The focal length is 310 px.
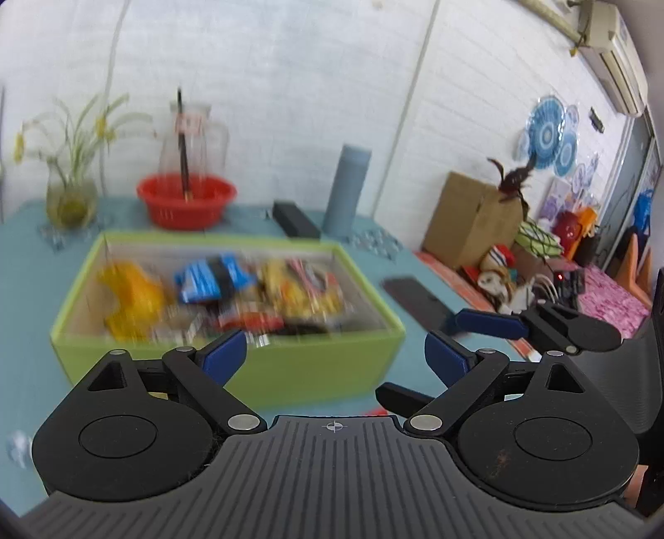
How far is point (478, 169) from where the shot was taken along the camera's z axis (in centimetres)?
90.4

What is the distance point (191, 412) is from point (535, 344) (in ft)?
0.68

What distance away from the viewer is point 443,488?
0.04 metres

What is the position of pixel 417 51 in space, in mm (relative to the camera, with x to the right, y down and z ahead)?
(194, -518, 621)

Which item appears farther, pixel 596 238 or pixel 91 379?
pixel 596 238

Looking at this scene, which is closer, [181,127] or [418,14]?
[181,127]

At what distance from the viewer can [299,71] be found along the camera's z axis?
56.0 centimetres

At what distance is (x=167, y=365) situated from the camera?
0.268 ft

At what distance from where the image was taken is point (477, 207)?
30.51 inches

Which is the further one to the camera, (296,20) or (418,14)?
(418,14)

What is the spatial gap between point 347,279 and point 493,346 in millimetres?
270

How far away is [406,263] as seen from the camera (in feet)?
2.01

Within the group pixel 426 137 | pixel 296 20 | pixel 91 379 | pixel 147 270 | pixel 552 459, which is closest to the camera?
pixel 552 459

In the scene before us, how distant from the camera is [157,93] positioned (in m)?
0.47

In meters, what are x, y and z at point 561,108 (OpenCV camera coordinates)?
(0.918, -0.628, 0.917)

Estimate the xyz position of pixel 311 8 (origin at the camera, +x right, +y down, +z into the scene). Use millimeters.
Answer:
(-57, -528, 485)

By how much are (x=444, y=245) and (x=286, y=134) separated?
21.52 inches

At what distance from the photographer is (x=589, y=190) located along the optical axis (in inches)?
52.47

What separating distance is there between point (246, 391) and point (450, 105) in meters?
0.83

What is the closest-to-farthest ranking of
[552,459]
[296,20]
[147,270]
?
1. [552,459]
2. [147,270]
3. [296,20]

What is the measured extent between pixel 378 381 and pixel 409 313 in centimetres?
18.3

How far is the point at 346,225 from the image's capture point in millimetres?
634

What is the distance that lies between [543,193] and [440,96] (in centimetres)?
77.3
